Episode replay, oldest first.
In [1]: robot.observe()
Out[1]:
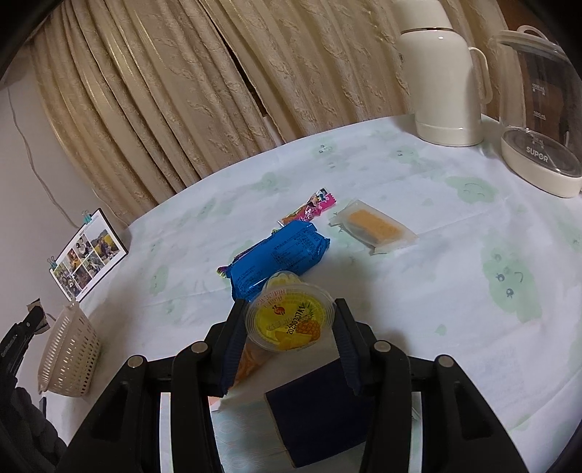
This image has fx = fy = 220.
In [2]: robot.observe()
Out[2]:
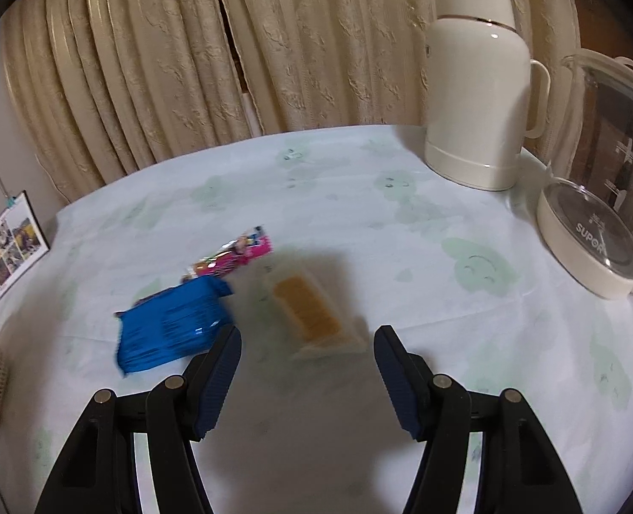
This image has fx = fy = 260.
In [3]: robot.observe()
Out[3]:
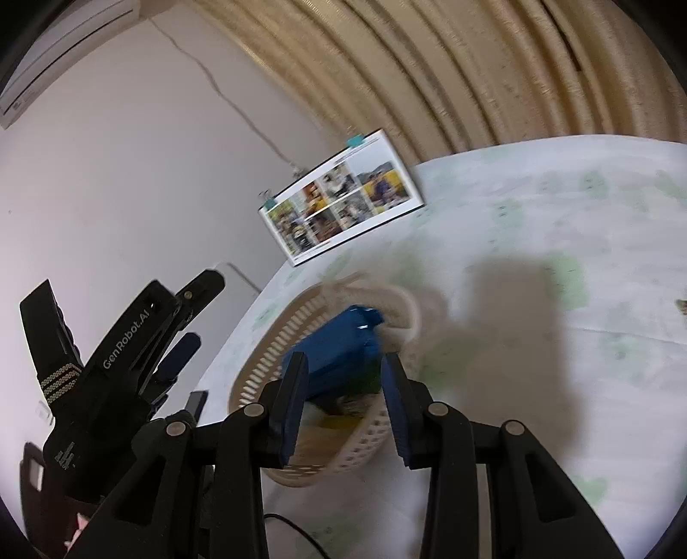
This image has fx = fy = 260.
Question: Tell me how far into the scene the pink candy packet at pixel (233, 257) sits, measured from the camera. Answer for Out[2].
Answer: 19.0 centimeters

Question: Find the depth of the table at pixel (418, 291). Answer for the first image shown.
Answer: 13.6 centimeters

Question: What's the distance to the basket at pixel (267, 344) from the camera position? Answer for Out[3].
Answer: 26.3 centimeters

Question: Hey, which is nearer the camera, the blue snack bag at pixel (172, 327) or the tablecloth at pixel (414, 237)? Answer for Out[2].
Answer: the blue snack bag

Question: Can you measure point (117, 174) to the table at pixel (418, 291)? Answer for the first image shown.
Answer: 128.9 centimeters

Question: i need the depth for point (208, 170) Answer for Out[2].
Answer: 33.2 centimeters

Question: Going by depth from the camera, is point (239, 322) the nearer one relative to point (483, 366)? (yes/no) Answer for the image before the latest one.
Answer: no

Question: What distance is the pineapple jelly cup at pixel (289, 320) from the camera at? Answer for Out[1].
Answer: 11.0 centimeters

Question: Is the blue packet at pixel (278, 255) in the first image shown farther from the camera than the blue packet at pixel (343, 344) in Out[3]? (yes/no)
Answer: yes

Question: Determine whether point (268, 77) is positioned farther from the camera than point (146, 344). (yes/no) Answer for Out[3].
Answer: yes

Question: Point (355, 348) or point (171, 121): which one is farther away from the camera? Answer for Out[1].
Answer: point (171, 121)

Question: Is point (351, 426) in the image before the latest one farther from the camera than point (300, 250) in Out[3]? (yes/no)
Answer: no

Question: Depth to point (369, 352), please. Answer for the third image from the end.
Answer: 7.4 centimeters

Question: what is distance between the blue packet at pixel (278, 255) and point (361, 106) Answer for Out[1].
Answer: 73.1 centimeters

